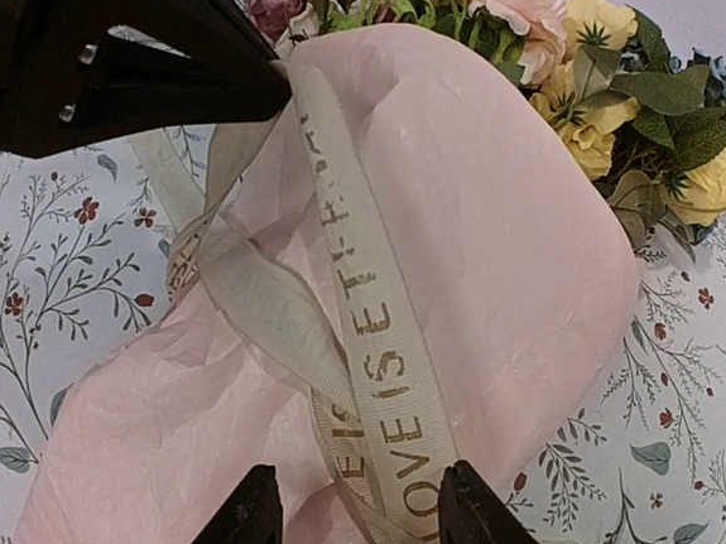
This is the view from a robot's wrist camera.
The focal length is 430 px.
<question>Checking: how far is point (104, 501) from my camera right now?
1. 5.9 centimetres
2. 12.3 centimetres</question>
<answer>2</answer>
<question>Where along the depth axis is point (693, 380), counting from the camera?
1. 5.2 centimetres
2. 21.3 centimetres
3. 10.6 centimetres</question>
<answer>2</answer>
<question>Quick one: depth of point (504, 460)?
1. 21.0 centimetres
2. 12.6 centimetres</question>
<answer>2</answer>
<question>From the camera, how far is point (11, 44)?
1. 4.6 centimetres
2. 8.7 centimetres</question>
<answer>1</answer>
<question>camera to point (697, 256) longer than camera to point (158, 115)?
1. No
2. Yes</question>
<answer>2</answer>
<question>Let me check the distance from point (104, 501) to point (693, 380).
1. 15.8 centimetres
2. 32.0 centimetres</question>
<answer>2</answer>
